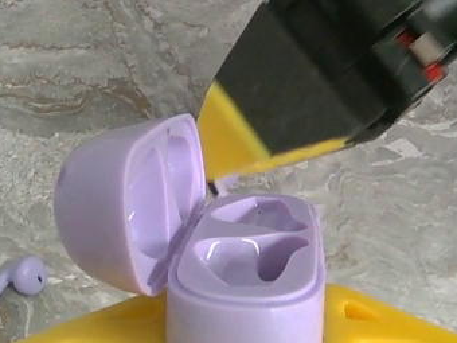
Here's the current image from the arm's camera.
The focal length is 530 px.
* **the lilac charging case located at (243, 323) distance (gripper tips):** 1.3 inches
